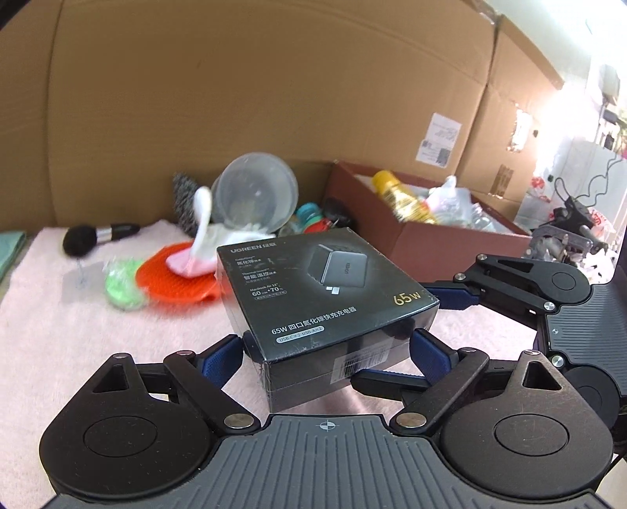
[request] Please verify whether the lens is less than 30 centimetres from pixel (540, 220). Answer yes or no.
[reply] No
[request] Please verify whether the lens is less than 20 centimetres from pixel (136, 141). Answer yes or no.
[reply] No
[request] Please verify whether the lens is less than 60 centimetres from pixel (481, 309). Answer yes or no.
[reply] Yes
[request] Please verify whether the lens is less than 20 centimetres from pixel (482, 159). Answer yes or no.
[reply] No
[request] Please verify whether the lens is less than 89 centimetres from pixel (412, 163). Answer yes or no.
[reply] Yes
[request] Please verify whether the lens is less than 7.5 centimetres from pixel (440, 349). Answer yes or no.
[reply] No
